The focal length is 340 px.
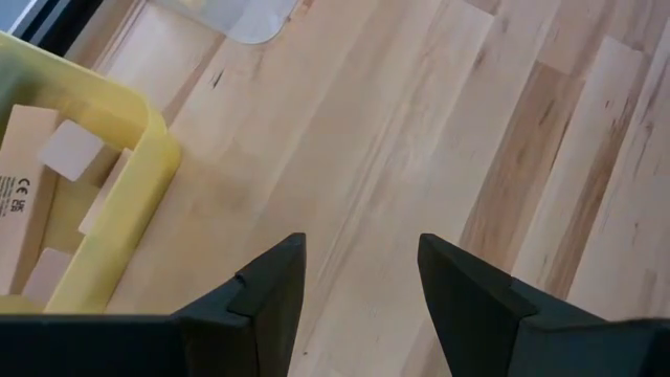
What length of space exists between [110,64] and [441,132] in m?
0.25

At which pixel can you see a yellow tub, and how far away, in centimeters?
[116,199], 17.7 centimeters

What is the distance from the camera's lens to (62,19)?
23.8cm

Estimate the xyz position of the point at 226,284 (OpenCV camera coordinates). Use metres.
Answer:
(-0.023, 0.019, 0.071)

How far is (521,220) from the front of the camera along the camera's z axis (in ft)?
0.81

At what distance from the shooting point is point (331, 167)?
0.24m

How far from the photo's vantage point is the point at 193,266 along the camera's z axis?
0.23 meters

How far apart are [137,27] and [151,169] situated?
0.13m

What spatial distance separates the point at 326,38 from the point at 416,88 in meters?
0.08

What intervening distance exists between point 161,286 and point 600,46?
0.38 meters

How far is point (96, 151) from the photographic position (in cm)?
20.7

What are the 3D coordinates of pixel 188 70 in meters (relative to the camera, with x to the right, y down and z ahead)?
(-0.110, -0.090, 0.250)

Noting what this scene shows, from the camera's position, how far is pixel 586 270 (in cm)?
24.4

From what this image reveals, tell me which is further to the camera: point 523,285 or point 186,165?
point 186,165

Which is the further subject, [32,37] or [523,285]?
[32,37]

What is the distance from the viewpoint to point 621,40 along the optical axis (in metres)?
0.28

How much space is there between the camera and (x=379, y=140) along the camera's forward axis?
9.86 inches
